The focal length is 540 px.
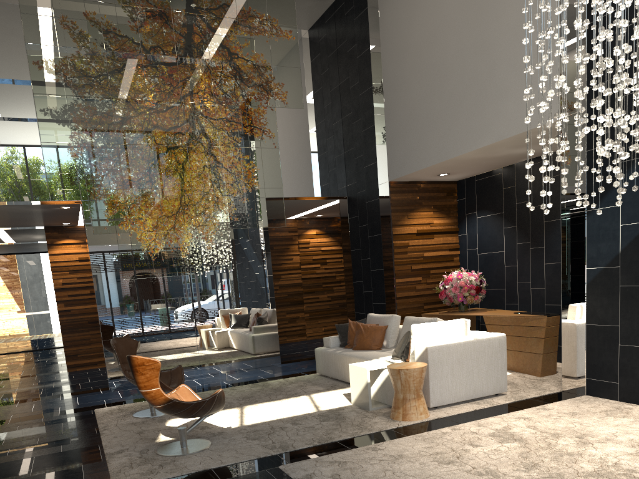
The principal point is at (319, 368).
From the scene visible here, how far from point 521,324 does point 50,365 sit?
10.0 m

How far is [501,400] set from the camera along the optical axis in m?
5.63

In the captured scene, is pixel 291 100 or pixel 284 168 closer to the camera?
pixel 291 100

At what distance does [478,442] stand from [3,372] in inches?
422

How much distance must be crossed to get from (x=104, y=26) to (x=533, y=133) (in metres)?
5.44

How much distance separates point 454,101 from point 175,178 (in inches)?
149

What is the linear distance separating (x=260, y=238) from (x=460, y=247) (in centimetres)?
332

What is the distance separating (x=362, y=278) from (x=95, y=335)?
547 centimetres

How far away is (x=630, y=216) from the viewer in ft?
16.0

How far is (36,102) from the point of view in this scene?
260 inches

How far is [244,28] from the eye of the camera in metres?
7.53

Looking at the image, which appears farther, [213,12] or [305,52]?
[305,52]

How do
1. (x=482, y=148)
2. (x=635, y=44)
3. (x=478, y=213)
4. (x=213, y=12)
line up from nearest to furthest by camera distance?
1. (x=635, y=44)
2. (x=482, y=148)
3. (x=213, y=12)
4. (x=478, y=213)

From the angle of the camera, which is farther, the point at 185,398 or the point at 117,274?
the point at 117,274

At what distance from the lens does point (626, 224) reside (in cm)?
492

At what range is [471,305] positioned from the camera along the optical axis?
889 centimetres

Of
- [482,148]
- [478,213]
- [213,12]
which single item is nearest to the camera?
[482,148]

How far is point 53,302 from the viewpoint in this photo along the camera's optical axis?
15.9m

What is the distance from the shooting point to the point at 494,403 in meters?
5.53

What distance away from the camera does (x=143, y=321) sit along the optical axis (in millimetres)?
8304

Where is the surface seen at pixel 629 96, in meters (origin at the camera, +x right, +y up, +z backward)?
(2.72, 2.40, -4.73)

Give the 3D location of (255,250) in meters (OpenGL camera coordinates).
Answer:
(-1.06, 1.96, -8.91)

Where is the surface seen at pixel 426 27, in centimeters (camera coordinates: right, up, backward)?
(139, 444, -699)
